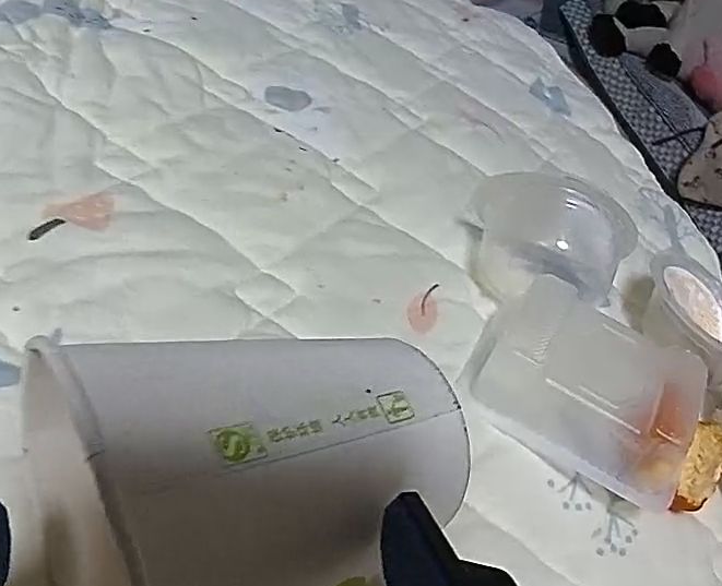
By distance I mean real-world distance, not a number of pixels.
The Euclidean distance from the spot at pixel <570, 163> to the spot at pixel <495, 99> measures 2.4 inches.
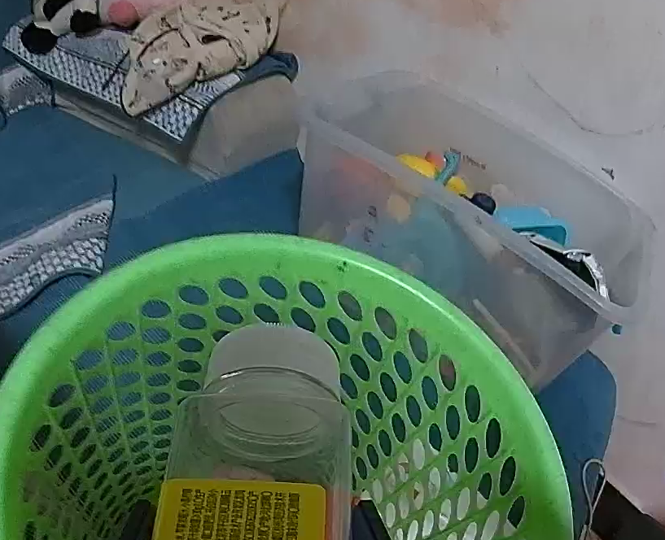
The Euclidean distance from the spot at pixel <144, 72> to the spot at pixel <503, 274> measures 25.2 inches.
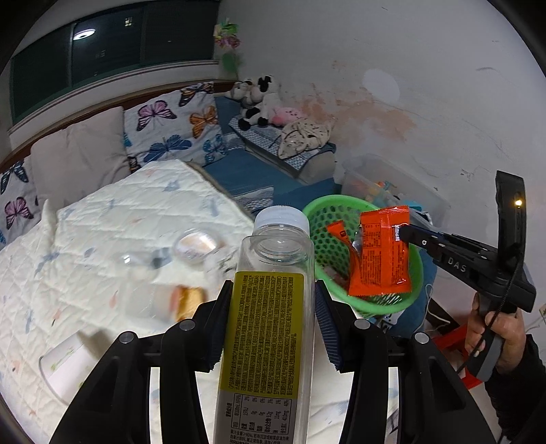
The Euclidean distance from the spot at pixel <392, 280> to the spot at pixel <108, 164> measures 45.0 inches.
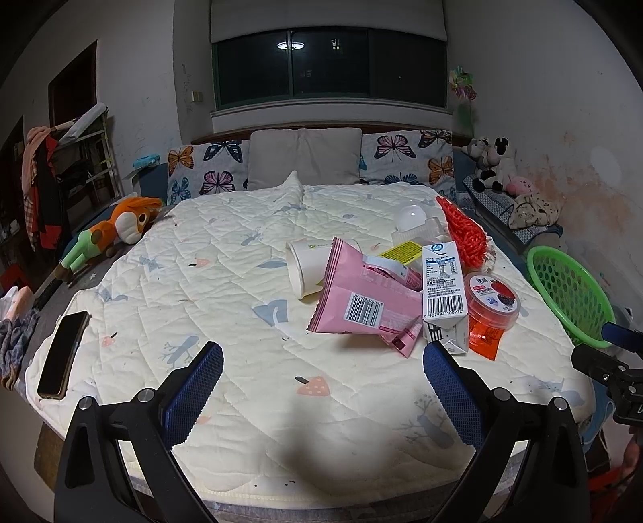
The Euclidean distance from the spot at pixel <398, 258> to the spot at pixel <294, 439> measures 8.4 inches.
